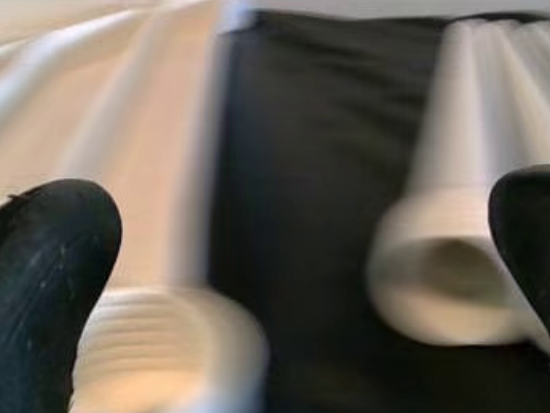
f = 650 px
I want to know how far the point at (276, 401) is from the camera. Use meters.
It's roughly 0.198m from the lens.
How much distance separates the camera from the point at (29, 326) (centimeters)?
It's 7.0cm away.
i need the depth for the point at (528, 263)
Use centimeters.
Approximately 9.3cm.
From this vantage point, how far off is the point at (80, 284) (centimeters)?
The depth is 8.4cm.
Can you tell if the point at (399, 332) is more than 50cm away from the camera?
nope
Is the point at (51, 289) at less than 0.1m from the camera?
yep
